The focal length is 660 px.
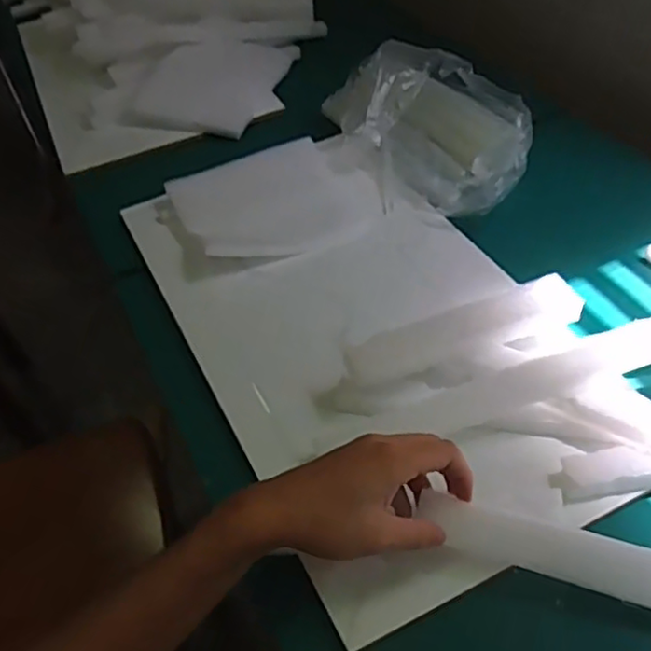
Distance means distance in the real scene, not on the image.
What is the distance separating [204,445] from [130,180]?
1.437 feet

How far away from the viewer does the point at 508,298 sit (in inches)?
21.29

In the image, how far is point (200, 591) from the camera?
1.159ft

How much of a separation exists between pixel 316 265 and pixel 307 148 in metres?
0.204

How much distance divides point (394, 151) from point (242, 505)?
1.759ft

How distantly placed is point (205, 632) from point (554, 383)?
33.80 inches

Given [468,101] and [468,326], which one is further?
[468,101]

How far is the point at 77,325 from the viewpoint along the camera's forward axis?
6.220 ft

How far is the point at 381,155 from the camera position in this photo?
2.638 feet

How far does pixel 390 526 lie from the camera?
37.2cm

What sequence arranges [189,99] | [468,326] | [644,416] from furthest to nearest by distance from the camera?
[189,99]
[468,326]
[644,416]

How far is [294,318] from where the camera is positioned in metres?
0.635

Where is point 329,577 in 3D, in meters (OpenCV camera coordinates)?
(0.003, 0.170, 0.425)

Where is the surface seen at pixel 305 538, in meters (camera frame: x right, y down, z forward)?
(-0.011, 0.122, 0.366)

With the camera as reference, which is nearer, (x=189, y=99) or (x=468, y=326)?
(x=468, y=326)

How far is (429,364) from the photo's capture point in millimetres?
529

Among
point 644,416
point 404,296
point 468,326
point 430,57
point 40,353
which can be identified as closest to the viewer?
point 644,416

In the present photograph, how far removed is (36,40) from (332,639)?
3.861 feet

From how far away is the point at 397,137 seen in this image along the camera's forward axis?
0.797 m

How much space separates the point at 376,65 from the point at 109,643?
0.669 meters

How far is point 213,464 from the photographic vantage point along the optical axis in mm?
529

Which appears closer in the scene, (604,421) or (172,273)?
(604,421)

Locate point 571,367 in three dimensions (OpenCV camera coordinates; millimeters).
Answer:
(182, 32, 477)
